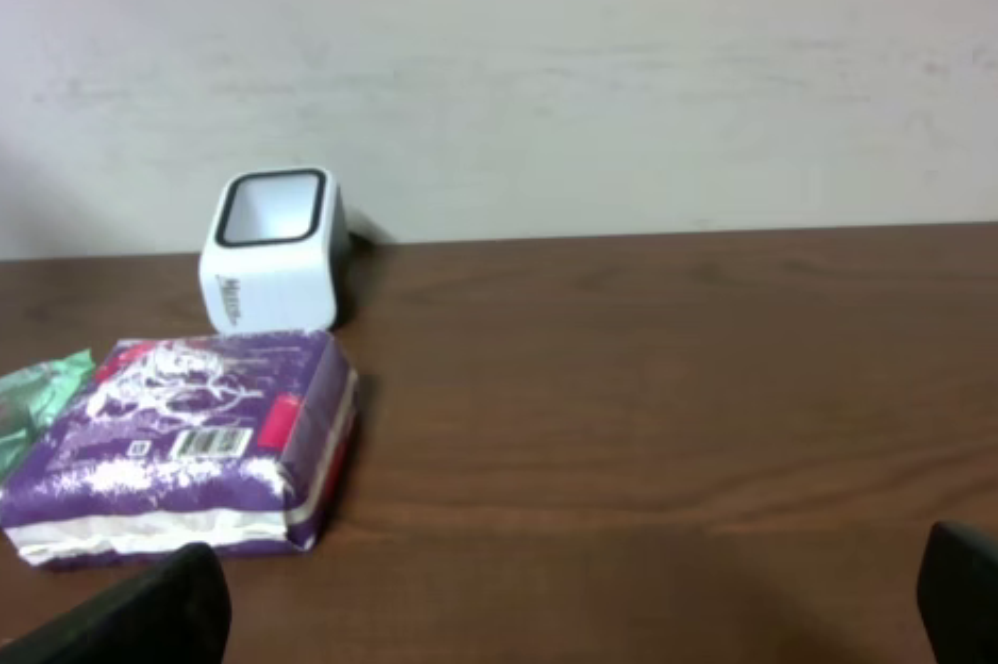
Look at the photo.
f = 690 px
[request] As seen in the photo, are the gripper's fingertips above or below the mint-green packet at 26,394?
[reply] below
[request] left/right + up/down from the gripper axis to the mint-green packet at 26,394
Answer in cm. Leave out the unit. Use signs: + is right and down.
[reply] (-28.7, 10.5)
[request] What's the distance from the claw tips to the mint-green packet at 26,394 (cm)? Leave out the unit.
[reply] 39.5
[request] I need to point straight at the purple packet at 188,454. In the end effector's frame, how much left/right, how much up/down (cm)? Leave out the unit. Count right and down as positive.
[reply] (-16.0, 9.4)
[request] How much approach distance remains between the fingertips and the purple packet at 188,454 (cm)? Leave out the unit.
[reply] 17.7
